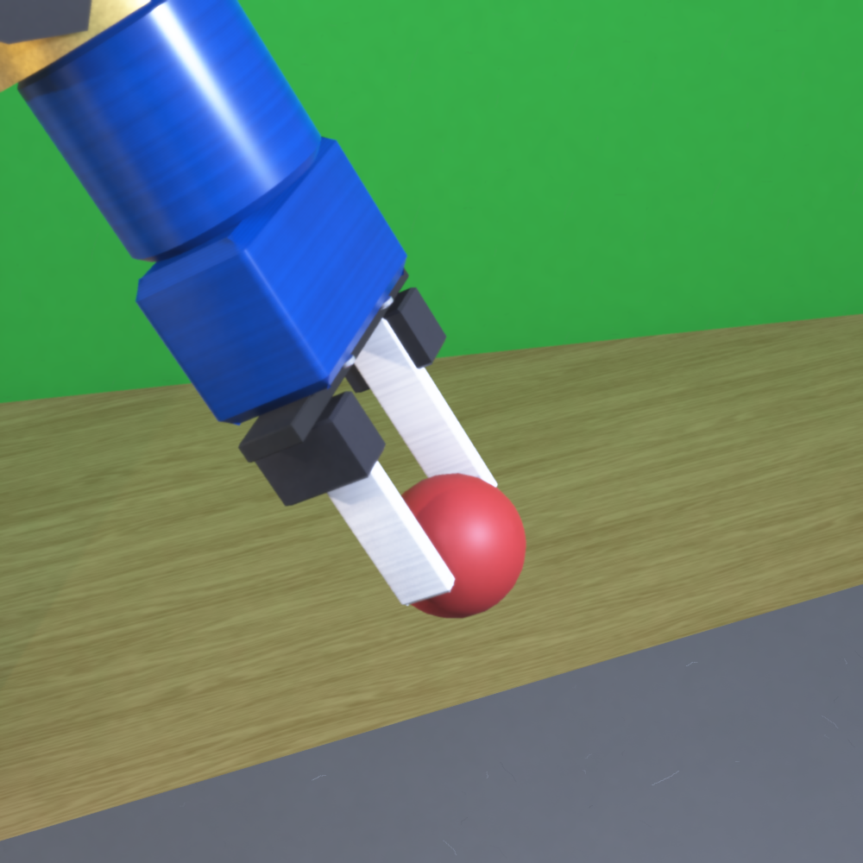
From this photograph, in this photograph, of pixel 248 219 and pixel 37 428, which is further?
pixel 37 428

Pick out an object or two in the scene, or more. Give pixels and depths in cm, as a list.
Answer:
- ball (469, 541): 48.0 cm

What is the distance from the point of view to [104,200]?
0.44 meters

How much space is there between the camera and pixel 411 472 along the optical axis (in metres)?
2.80

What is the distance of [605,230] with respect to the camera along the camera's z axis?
10.209ft

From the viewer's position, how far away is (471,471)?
511 millimetres

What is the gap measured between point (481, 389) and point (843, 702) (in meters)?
2.18

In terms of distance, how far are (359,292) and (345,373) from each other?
0.02 metres

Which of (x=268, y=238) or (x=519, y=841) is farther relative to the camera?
(x=519, y=841)

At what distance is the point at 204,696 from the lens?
2.29m

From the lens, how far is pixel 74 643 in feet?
7.85

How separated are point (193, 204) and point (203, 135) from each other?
0.02 m

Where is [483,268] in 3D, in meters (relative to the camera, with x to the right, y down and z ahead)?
(0.095, -0.297, 3.097)

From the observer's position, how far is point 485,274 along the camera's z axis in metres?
3.10

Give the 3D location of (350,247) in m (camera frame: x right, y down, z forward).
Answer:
(-0.022, -0.051, 0.467)

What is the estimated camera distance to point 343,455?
446 millimetres

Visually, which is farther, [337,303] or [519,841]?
[519,841]

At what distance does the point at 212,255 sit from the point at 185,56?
0.05m
